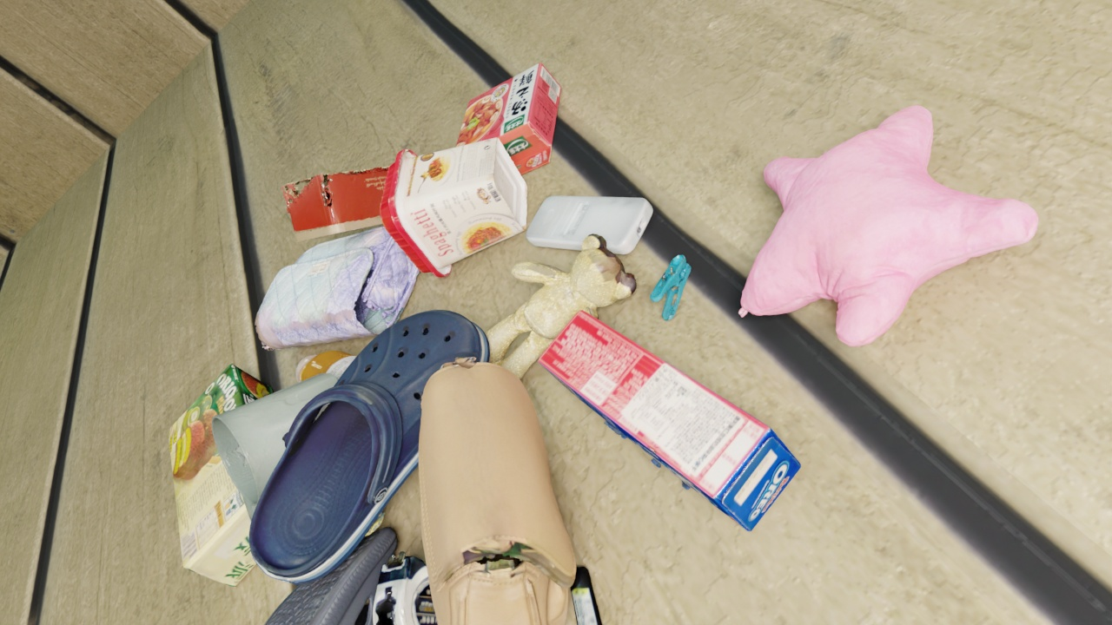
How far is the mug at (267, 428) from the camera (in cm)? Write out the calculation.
Opposite edges: (337, 376), (249, 516)
Real size ≈ 14.7 cm
Size in the image = √((337 − 249)² + (516 − 376)²) = 165 px
Focal length ≈ 800 px
Depth = focal length × real size ÷ size in the image = 800 × 14.7 ÷ 165 = 71.3 cm
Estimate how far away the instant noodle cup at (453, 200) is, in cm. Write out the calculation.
Opposite edges: (380, 207), (527, 207)
Real size ≈ 15.3 cm
Size in the image = 527 − 380 = 147 px
Depth = focal length × real size ÷ size in the image = 800 × 15.3 ÷ 147 = 83.3 cm
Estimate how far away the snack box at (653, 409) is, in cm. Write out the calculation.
Opposite edges: (558, 334), (779, 494)
Real size ≈ 18.9 cm
Size in the image = √((779 − 558)² + (494 − 334)²) = 273 px
Depth = focal length × real size ÷ size in the image = 800 × 18.9 ÷ 273 = 55.4 cm
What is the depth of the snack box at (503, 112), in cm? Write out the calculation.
Opposite edges: (524, 70), (524, 174)
Real size ≈ 11.9 cm
Size in the image = 174 − 70 = 104 px
Depth = focal length × real size ÷ size in the image = 800 × 11.9 ÷ 104 = 91.5 cm
